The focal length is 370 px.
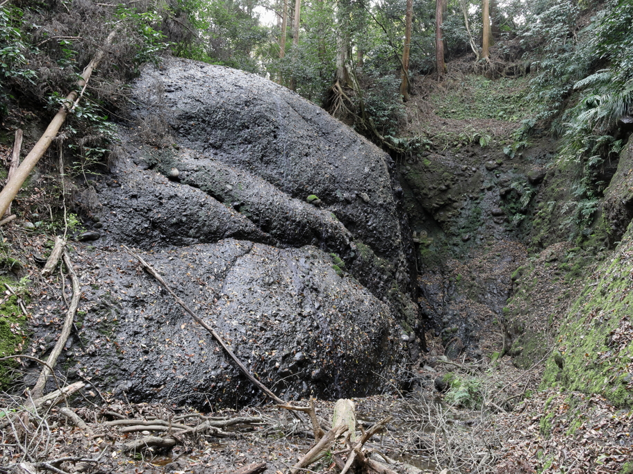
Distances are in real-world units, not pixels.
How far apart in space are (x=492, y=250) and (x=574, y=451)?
9.30 meters

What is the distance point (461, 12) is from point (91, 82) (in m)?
19.7

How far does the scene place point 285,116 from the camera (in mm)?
10532

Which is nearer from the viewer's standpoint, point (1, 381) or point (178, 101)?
point (1, 381)

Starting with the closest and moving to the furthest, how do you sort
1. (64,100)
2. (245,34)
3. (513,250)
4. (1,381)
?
(1,381) < (64,100) < (513,250) < (245,34)

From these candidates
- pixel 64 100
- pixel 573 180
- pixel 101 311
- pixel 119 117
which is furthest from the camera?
pixel 573 180

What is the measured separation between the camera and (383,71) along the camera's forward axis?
16119mm

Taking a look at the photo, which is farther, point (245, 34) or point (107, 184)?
point (245, 34)

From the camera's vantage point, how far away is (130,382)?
4823 mm

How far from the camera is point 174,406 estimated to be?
4.89m

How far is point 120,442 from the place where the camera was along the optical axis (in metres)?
3.81

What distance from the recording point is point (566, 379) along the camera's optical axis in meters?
5.27

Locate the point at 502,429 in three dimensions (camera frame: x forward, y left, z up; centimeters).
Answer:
(545, -275, -284)

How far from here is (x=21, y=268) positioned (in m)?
5.07

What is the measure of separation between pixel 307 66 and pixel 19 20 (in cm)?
914

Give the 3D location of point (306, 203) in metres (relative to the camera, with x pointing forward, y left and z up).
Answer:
(9.56, 0.27, 0.87)

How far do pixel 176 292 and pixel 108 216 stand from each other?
1.98 meters

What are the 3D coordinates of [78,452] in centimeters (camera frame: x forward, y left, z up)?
(341, 221, -201)

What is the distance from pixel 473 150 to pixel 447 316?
657 centimetres

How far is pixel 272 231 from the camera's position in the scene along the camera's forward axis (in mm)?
8398

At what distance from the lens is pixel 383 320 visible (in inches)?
347

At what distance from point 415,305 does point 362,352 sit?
4.22 m

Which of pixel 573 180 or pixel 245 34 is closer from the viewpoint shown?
pixel 573 180
